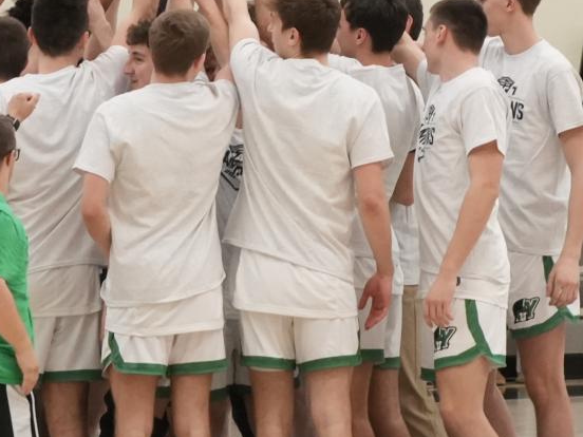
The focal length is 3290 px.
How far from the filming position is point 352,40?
10865 millimetres

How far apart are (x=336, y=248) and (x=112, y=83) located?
1.04 m

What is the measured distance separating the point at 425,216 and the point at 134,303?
1.11m

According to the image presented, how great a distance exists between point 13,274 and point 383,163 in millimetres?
1400

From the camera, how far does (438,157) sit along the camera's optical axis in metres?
10.3

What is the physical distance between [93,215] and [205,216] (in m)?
0.43

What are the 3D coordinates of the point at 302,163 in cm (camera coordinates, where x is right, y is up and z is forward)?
(3, 17, 1001)

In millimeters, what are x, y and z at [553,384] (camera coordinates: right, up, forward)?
(881, -559, 11074)

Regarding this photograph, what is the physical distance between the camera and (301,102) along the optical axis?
9.98 metres

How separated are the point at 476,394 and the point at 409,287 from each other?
3.40 ft

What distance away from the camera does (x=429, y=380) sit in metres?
11.3

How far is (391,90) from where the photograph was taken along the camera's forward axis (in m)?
10.8

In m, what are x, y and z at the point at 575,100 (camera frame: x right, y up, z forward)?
(0.95, 0.39, 11.03)

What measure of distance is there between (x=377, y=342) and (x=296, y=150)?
2.85ft

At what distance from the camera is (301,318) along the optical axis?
10.0 m

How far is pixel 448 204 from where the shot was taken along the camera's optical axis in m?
10.3

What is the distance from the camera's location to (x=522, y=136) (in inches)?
439

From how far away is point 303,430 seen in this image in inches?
449
